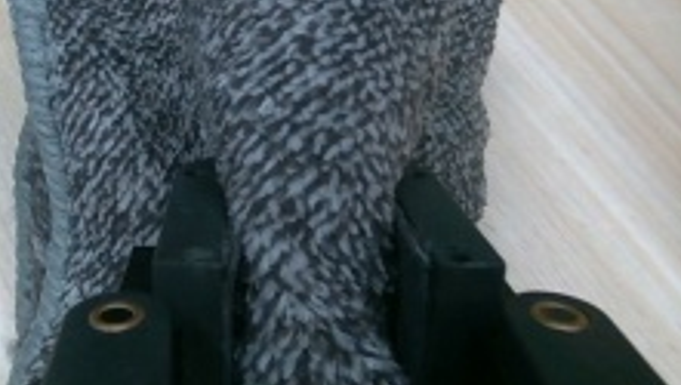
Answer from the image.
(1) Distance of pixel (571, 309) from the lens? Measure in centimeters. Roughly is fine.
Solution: Somewhere near 8 cm.
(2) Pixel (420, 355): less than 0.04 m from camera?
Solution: No
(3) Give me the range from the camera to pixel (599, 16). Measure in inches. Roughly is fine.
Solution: Depth: 7 in.
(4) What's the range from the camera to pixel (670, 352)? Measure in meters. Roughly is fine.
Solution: 0.15 m, roughly.
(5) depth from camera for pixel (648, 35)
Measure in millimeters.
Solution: Roughly 173 mm.
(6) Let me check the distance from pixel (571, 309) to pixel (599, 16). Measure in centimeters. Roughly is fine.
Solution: The distance is about 12 cm.
